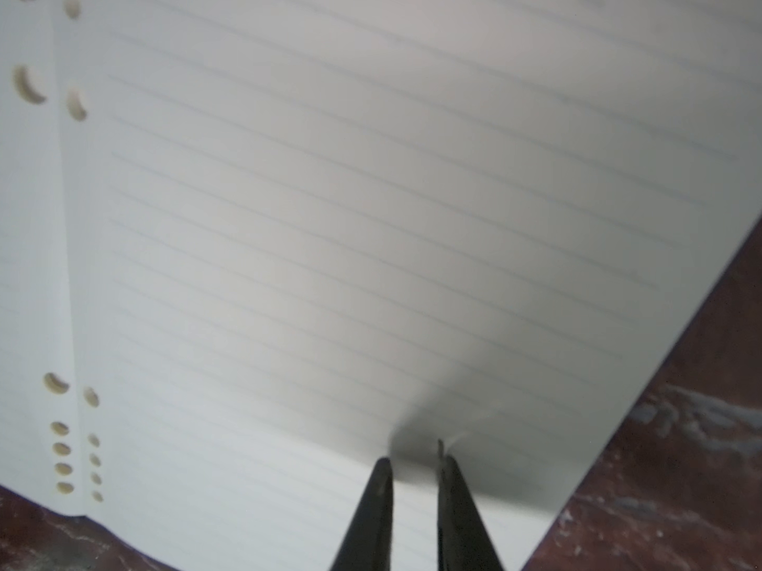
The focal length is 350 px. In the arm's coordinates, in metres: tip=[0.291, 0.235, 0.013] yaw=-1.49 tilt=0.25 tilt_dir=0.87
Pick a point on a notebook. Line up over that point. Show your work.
Notebook: at (322, 217)
Where the gripper would land: (418, 461)
Error right in the picture ≈ -0.022 m
Error up in the picture ≈ 0.064 m
Picture right, in the arm's axes = (cos(yaw), sin(yaw)) = (cos(-1.49), sin(-1.49)) = (0.081, -0.997)
Picture up, in the arm's axes = (-sin(yaw), cos(yaw)) = (0.997, 0.081)
Move = error right × picture right + error up × picture up = -0.022 × (0.081, -0.997) + 0.064 × (0.997, 0.081) = (0.062, 0.027) m
Target = tip + move = (0.291, 0.235) + (0.062, 0.027) = (0.353, 0.262) m
Length of the move = √(0.062² + 0.027²) = 0.068 m
Lined up before the move (within 0.02 m)? 0.068 ≥ 0.02, so no
